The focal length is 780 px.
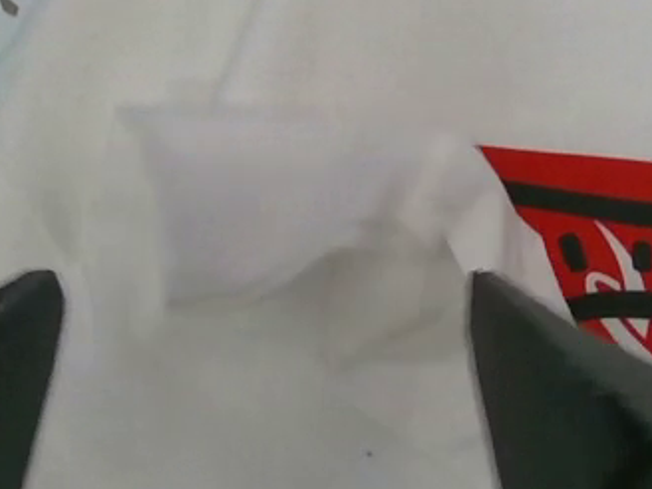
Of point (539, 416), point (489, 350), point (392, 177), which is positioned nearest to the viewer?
point (539, 416)

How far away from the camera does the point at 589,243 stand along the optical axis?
225mm

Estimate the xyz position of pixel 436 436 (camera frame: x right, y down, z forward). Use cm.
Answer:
(3.2, 5.5, 23.4)

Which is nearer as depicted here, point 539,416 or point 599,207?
point 539,416

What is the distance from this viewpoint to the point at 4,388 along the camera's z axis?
12.1 cm

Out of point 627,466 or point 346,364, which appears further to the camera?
point 346,364

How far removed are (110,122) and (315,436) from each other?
0.12 metres

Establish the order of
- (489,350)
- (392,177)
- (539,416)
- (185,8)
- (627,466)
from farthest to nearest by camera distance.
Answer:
(185,8)
(392,177)
(489,350)
(539,416)
(627,466)

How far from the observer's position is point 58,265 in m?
0.25

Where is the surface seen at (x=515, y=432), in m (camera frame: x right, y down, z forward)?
(0.029, 0.028, 0.122)

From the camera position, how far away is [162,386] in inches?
9.72

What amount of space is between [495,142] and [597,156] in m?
0.03

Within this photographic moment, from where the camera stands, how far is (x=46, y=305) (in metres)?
0.14

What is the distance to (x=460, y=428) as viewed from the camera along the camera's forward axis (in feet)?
0.76

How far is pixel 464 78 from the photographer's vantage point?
0.23 meters

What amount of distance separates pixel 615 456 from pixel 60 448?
208 millimetres

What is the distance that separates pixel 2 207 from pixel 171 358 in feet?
0.25

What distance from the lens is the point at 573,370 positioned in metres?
0.10

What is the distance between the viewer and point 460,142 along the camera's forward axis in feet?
0.75

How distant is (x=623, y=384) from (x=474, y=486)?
0.493 ft

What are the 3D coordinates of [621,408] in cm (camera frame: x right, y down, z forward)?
(3.1, 1.7, 8.5)

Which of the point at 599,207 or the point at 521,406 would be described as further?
the point at 599,207
